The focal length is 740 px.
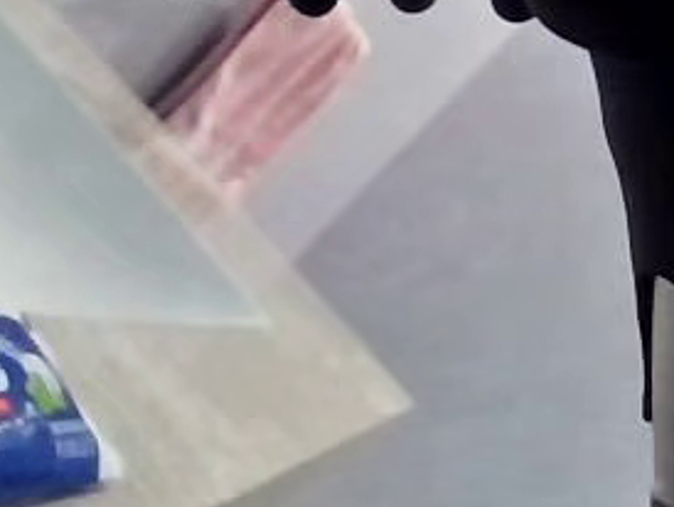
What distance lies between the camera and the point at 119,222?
440 mm

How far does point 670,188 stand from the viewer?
0.220ft

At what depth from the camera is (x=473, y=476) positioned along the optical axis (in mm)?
1274

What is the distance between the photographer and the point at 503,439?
1.26 m

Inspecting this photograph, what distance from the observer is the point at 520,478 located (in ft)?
4.13

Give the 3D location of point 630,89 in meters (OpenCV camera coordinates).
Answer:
(0.026, -0.015, 0.064)

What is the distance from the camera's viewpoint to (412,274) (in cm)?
125.7

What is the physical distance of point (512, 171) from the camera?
1197 mm

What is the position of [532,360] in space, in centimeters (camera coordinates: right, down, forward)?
(32.1, 17.1, 123.6)

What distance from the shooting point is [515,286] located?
122.7 centimetres

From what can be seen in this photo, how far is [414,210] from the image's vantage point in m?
1.24
